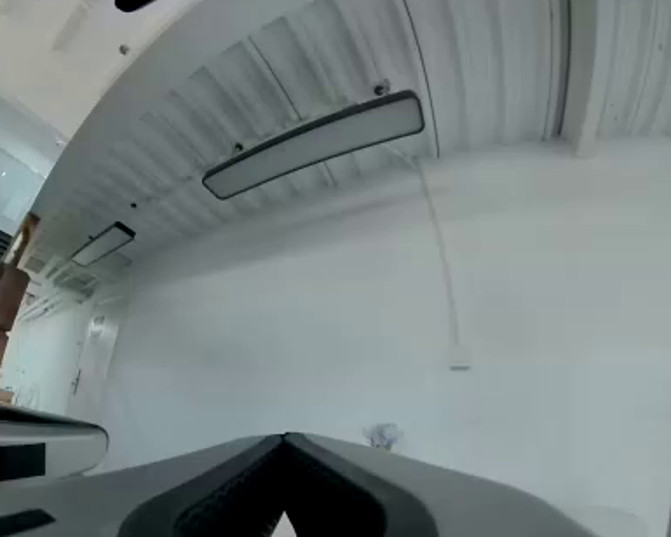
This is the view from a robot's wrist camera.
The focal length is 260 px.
**please estimate depth for the spot at pixel column 494, row 305
A rough figure will do. Don't use digits.**
One hundred fifteen centimetres.

**how far away is the spot at pixel column 440, row 360 from the camera in this shot
A rough figure will do. Don't use digits.**
One hundred eleven centimetres.

**How far back from the lens is the spot at pixel column 175, row 450? A rough figure will do. Don't use digits.**
One hundred twenty-six centimetres.

